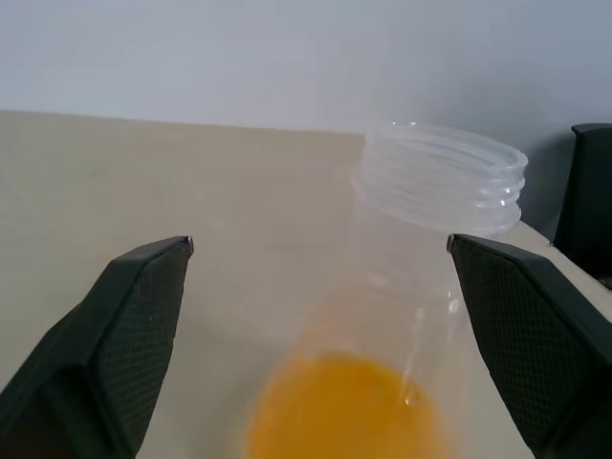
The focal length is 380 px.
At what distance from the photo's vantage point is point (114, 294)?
64 mm

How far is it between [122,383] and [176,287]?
2.9 cm

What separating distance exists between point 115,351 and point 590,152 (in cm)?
96.8

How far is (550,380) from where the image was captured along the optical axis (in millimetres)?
63

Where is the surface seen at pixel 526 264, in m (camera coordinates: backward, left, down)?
(-0.073, -0.044, 0.007)

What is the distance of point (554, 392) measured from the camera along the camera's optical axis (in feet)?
0.203

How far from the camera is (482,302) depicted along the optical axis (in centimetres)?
8.5

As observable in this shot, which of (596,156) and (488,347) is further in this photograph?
(596,156)

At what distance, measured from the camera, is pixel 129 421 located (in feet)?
0.211

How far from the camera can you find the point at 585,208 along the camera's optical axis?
0.780m

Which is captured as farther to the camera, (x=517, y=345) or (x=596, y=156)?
(x=596, y=156)

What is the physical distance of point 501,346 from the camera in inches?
3.00

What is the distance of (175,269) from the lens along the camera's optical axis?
8.7 centimetres

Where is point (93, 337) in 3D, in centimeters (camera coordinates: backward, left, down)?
(-5.6, 3.1, 1.6)

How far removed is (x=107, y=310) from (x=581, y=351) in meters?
0.075

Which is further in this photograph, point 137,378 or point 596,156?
point 596,156

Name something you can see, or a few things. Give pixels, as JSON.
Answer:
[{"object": "flask", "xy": [420, 316]}]
